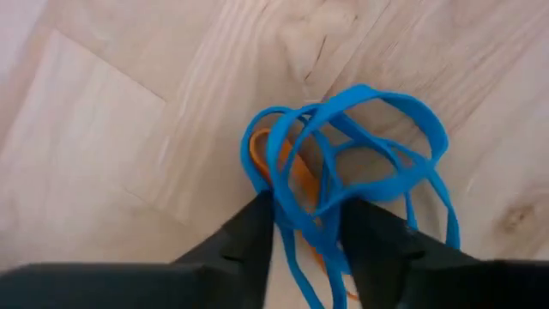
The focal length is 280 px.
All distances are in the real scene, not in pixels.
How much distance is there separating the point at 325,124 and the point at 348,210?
0.03m

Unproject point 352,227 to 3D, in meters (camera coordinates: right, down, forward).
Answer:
(0.024, 0.022, 0.086)

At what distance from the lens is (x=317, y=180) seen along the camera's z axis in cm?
9.5

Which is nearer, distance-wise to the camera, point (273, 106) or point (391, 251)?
point (391, 251)

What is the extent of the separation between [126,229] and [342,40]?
4.02 inches

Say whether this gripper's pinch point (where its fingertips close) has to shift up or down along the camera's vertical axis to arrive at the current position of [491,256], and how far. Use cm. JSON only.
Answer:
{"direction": "down", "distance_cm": 1.7}

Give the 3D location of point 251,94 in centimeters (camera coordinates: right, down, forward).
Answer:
(-0.8, -2.0, 9.1)

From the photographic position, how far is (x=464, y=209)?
0.318ft

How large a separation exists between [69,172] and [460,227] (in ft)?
0.47

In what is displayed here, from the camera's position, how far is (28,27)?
0.09 m

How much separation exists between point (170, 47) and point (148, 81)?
1.3 centimetres

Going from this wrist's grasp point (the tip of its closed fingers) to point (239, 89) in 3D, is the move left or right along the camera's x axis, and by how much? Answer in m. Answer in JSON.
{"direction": "left", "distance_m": 0.022}

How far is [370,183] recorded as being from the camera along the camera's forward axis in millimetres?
94

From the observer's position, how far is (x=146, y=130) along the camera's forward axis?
9.5 cm

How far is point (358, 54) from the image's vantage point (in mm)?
87

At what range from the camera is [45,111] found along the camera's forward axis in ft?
0.31

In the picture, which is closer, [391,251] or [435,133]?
[391,251]

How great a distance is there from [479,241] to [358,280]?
0.05 m

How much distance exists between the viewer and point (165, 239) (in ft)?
0.34

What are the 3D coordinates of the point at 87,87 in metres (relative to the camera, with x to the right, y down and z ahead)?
(-0.064, -0.024, 0.093)

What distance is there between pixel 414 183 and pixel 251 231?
58 millimetres

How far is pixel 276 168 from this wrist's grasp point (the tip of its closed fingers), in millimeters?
26

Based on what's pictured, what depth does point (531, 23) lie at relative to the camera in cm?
8.2

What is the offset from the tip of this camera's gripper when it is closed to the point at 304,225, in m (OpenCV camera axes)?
(-0.001, 0.004, -0.016)
